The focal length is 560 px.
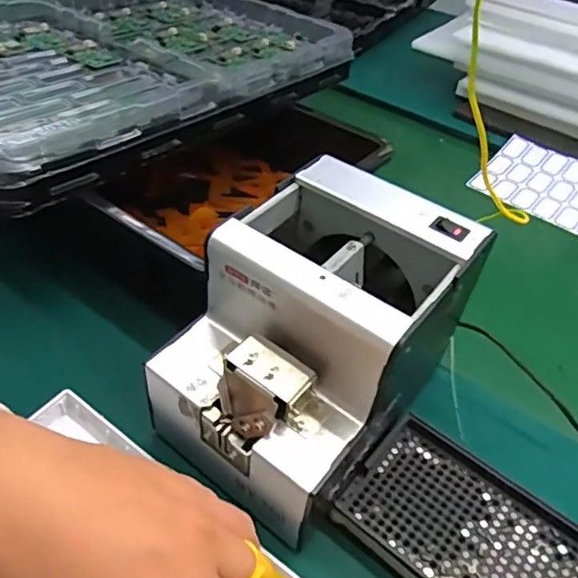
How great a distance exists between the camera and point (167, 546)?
0.693 feet

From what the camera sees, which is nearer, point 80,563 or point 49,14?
point 80,563

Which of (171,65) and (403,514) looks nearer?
(403,514)

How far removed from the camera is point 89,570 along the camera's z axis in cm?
19.9

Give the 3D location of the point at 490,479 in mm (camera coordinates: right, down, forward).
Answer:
(131, 124, 380)

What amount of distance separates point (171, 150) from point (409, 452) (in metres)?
0.334

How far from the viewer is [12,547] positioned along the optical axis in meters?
0.194

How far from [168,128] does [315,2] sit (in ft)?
2.913

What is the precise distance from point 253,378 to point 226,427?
0.111ft

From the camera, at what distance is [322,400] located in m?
0.321

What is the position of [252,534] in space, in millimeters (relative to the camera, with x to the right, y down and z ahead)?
(-18, 114, 263)

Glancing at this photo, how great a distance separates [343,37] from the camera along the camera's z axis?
697 mm

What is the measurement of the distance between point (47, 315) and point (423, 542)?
1.117ft

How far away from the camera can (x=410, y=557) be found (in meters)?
0.337

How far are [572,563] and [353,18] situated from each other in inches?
43.52

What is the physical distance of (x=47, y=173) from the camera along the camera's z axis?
0.409 meters

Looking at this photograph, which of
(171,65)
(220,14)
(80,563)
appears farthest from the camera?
(220,14)

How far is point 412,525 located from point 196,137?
383 mm

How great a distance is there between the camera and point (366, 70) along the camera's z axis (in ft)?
3.135

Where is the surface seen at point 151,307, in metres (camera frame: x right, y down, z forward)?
(-0.128, 0.016, 0.512)

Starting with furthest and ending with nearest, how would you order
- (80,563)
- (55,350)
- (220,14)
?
(220,14)
(55,350)
(80,563)

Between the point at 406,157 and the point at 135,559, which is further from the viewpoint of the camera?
the point at 406,157

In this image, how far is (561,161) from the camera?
74.1cm
